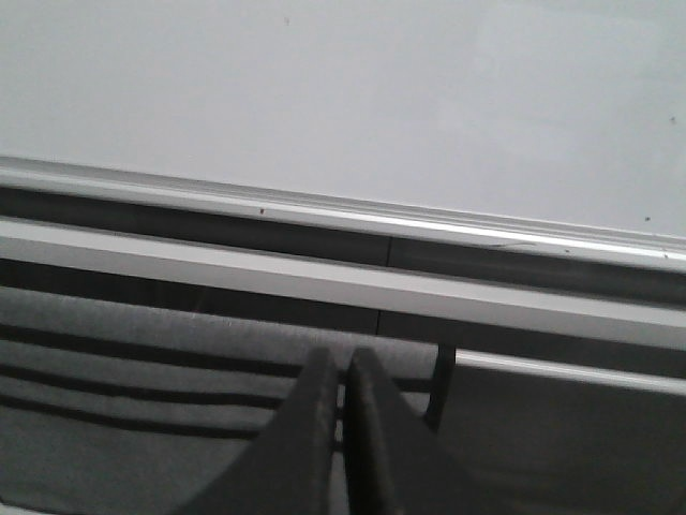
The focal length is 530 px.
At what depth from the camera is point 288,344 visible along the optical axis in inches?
13.88

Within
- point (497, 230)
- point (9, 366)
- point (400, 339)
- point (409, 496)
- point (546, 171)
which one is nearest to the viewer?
point (409, 496)

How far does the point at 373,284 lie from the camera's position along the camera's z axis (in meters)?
0.312

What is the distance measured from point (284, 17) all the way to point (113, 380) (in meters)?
0.286

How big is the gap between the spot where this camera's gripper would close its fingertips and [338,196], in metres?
0.177

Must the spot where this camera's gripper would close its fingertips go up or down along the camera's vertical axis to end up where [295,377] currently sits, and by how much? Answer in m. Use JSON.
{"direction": "down", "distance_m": 0.064}

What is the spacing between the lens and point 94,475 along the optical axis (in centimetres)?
47.2

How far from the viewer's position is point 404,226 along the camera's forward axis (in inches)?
11.29

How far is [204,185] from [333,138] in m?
0.078

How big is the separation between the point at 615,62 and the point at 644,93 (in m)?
0.021

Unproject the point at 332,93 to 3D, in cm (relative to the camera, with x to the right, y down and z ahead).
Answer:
(-0.5, -6.8, 25.3)

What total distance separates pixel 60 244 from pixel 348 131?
0.192m

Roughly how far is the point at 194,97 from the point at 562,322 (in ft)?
0.785

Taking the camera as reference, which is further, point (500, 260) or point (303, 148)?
point (500, 260)

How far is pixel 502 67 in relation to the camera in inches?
9.33

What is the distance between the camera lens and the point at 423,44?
0.236 meters

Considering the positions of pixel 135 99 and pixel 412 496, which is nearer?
pixel 412 496

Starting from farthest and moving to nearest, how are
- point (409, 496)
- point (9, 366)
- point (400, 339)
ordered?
point (9, 366)
point (400, 339)
point (409, 496)

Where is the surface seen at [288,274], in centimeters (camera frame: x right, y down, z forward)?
(-3.3, 2.3, 31.4)

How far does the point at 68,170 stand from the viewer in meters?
0.296

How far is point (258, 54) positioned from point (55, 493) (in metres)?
0.478

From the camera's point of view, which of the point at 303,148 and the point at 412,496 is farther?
the point at 303,148

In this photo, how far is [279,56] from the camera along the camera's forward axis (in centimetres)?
24.6

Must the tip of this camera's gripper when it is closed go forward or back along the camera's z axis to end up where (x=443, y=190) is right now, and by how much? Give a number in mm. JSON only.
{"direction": "forward", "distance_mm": 159}

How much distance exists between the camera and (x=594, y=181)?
0.861ft

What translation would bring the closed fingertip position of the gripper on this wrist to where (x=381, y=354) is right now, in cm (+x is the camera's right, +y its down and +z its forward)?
(2.5, 4.5, 23.3)

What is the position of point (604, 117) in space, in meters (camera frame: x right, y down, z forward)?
(0.119, -0.054, 0.244)
